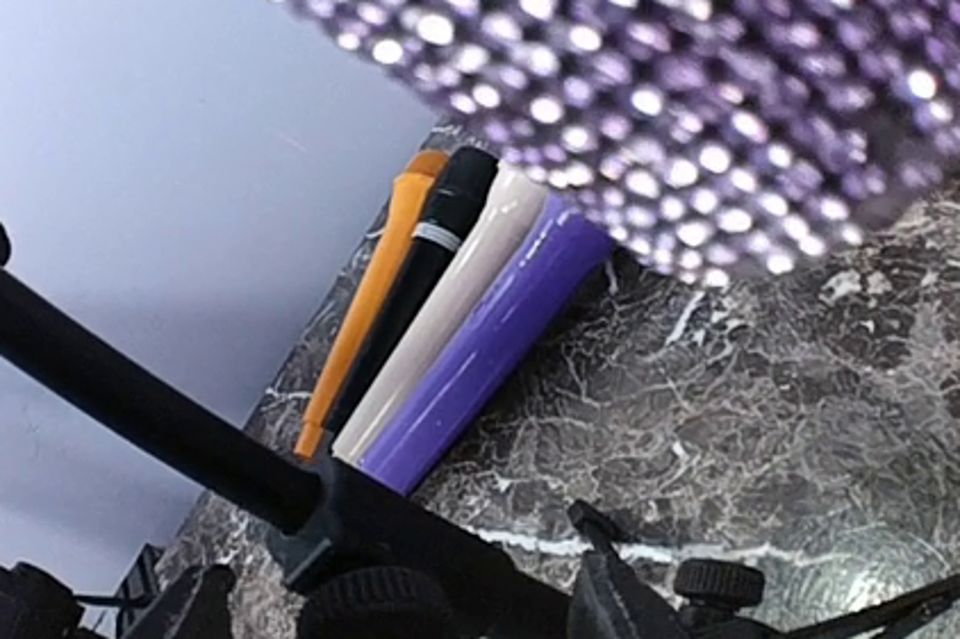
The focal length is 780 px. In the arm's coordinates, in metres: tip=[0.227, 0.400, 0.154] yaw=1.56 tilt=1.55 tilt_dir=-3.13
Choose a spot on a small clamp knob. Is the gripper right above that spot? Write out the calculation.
Small clamp knob: at (376, 633)
Spot straight below the gripper: (402, 601)
Gap right in the picture ≈ -0.004 m
Gap up in the picture ≈ -0.004 m
Picture right, in the arm's axes = (cos(yaw), sin(yaw)) = (cos(1.56), sin(1.56)) = (0.011, 1.000)
Picture up, in the arm's axes = (-sin(yaw), cos(yaw)) = (-1.000, 0.011)
Move = gap right · picture right + gap up · picture up = -0.004 · (0.011, 1.000) + (-0.004) · (-1.000, 0.011) = (0.004, -0.004) m
New position = tip + move = (0.227, 0.400) + (0.004, -0.004) = (0.231, 0.396) m
Distance to move = √(0.004² + (-0.004)²) = 0.006 m
Lined up (within 0.02 m)? 0.006 < 0.02, so yes
